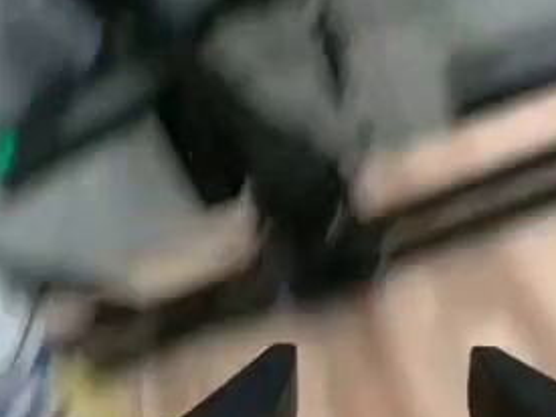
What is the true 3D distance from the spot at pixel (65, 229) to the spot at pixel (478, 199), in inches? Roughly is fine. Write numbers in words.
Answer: eighty-one inches
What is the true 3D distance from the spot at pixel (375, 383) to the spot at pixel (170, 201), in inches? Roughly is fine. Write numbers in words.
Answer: seventy-four inches
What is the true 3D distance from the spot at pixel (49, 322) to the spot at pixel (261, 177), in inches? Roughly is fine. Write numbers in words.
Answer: thirteen inches
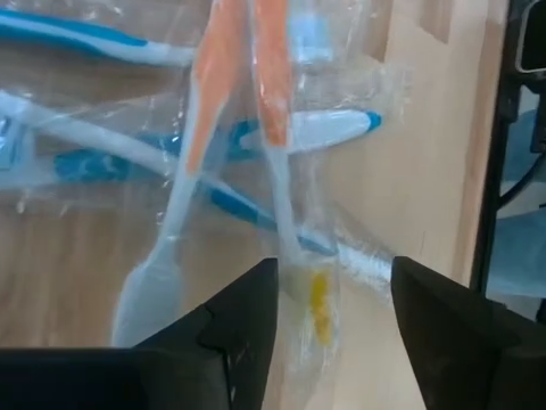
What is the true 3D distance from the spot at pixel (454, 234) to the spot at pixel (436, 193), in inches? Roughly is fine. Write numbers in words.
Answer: one inch
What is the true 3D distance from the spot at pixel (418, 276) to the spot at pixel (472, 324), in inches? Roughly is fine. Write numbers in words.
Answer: one inch
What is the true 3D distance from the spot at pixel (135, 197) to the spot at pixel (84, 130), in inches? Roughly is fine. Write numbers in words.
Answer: one inch
